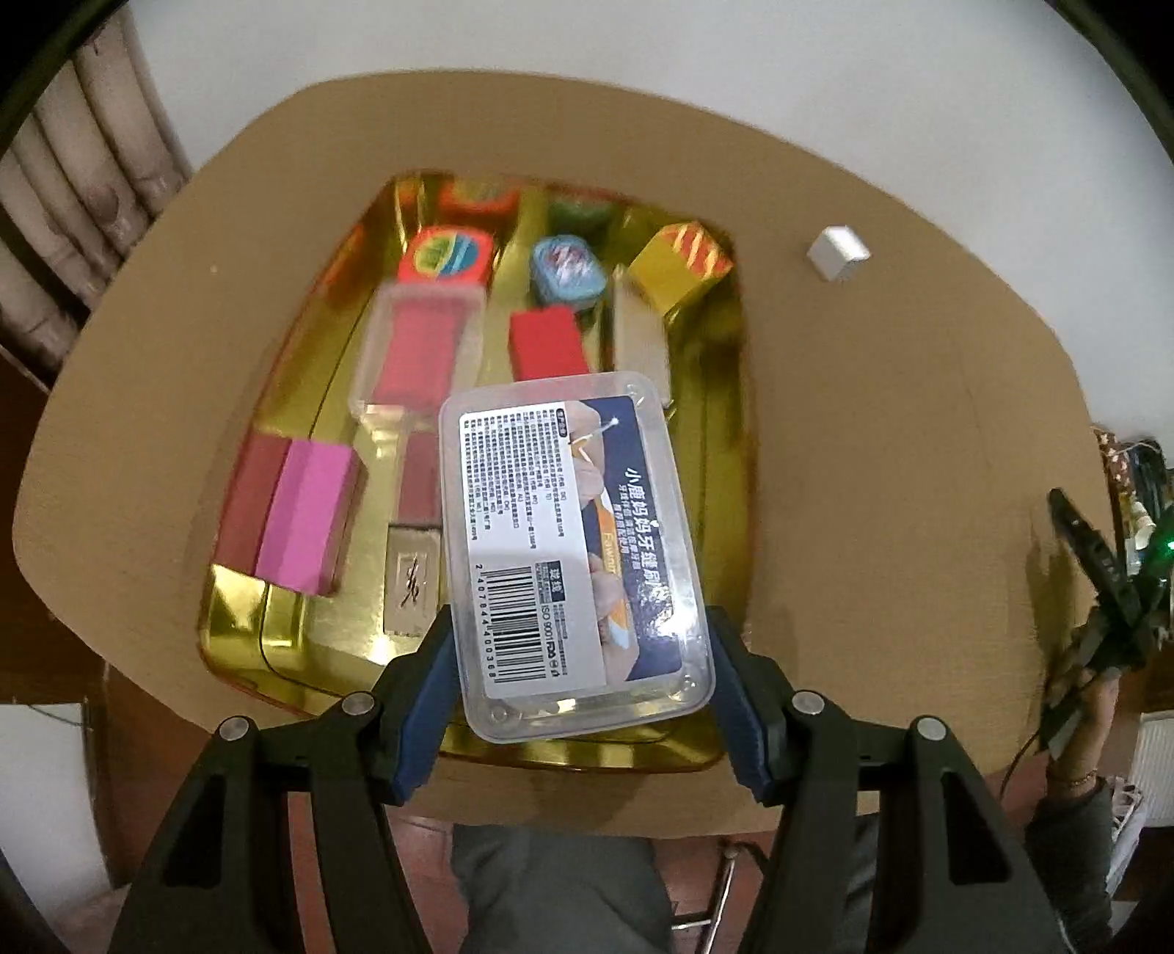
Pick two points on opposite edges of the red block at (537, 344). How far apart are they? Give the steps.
Real span ≈ 3.0 cm
Opposite edges: (508, 349), (581, 338)
Span in pixels = √((581 - 508)² + (349 - 338)²) = 74 px
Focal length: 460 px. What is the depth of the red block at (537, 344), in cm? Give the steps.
Distance = focal length · real span / span in pixels = 460 · 3.0 / 74 = 18.6 cm
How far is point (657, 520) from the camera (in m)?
0.10
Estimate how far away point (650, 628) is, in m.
0.09
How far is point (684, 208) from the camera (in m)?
0.24
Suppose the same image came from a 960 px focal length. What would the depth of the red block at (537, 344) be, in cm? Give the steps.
Distance = focal length · real span / span in pixels = 960 · 3.0 / 74 = 38.9 cm
